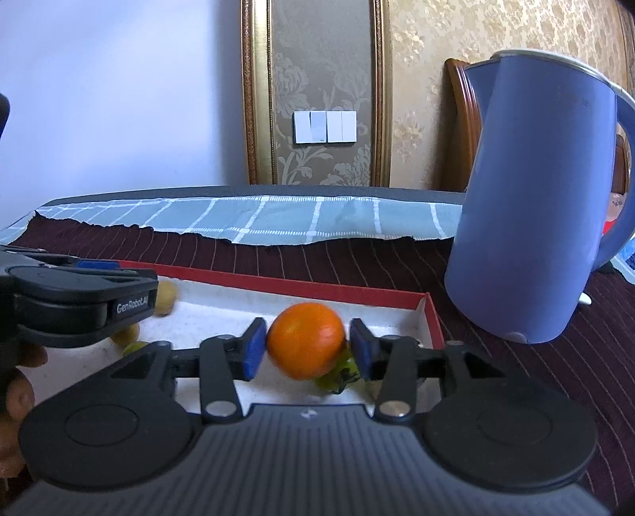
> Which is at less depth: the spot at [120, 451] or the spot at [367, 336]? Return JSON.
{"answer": "spot at [120, 451]"}
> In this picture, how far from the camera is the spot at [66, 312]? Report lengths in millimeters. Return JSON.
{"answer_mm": 72}
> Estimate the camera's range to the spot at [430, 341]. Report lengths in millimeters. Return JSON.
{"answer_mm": 181}
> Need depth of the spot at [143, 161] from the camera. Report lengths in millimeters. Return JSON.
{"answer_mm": 787}
